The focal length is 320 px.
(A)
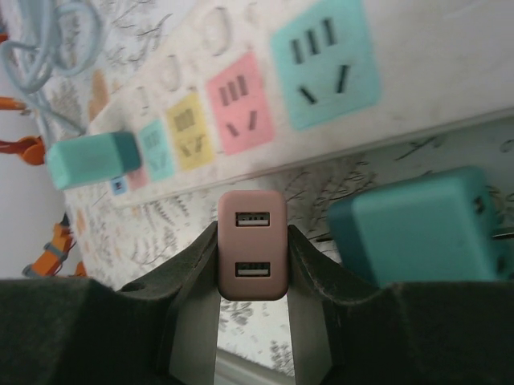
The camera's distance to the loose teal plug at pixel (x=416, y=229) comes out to 8.9 cm.
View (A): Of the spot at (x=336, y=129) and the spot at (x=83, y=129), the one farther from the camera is the spot at (x=83, y=129).
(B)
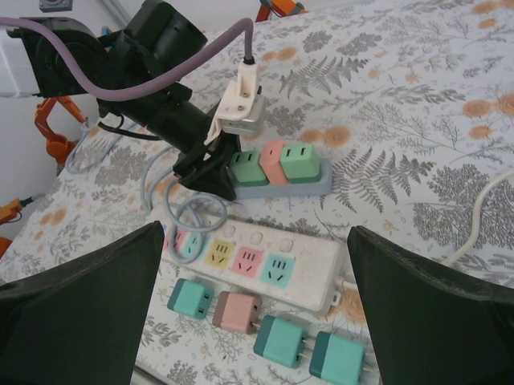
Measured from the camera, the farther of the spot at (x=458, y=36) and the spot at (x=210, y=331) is the spot at (x=458, y=36).
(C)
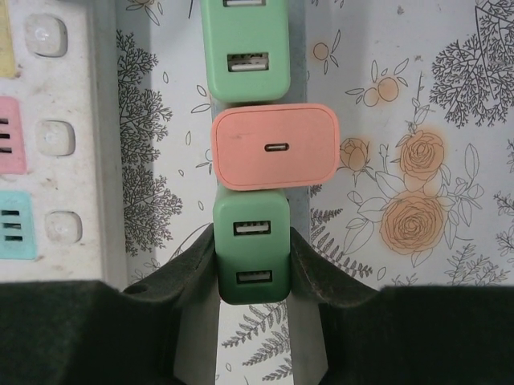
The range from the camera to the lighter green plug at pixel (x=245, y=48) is 9.5 cm.
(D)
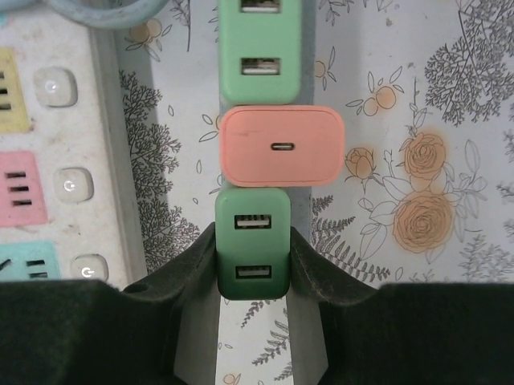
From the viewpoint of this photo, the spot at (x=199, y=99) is 16.8 cm away.
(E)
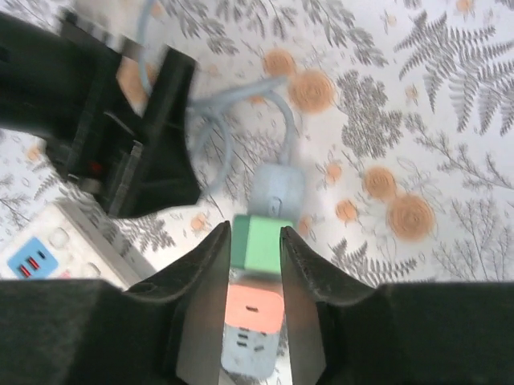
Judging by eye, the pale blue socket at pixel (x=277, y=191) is 26.5 cm from the camera.
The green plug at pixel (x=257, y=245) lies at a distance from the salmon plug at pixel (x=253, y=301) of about 4.1 cm.
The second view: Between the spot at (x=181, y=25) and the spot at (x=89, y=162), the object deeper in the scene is the spot at (x=89, y=162).
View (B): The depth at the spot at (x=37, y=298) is 6.6 cm.
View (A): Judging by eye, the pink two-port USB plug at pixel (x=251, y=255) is 11.3 cm from the camera.
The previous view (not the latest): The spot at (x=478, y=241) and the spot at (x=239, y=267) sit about 18.4 cm from each other.
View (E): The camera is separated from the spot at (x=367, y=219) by 28.5 cm.
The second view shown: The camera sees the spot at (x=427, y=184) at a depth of 37.0 cm.
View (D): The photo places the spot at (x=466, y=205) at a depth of 19.6 cm.
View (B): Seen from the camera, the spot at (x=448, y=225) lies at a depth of 33.7 cm.
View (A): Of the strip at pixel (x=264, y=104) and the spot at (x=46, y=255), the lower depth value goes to the strip at pixel (x=264, y=104).
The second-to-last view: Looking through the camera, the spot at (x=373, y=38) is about 17.0 cm away.
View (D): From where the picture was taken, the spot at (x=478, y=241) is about 20.2 cm away.
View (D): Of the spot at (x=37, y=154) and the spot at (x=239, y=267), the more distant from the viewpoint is the spot at (x=37, y=154).
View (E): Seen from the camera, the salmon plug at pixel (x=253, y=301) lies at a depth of 21.2 cm.
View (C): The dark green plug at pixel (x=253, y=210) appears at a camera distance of 10.8 cm.
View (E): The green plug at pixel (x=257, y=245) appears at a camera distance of 23.5 cm.
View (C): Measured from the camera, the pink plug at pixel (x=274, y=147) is 10.7 cm away.
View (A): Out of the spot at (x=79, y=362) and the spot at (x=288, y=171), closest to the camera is the spot at (x=79, y=362).
